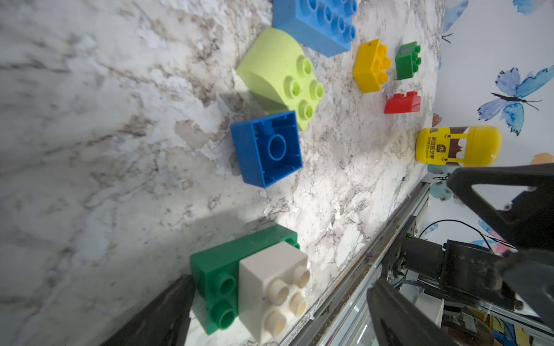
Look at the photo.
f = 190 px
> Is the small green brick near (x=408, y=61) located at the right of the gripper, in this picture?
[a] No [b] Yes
[b]
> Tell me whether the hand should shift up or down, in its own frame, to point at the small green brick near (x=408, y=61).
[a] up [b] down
[a]
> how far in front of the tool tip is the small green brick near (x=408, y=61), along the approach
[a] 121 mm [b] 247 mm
[b]
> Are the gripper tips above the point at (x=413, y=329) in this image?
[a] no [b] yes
[b]
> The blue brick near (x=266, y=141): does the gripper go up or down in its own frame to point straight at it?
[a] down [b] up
[b]
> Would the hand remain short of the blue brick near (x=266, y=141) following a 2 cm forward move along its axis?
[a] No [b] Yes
[b]
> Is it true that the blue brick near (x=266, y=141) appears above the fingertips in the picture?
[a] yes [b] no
[a]
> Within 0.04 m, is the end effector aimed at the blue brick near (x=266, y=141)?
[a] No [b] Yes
[a]
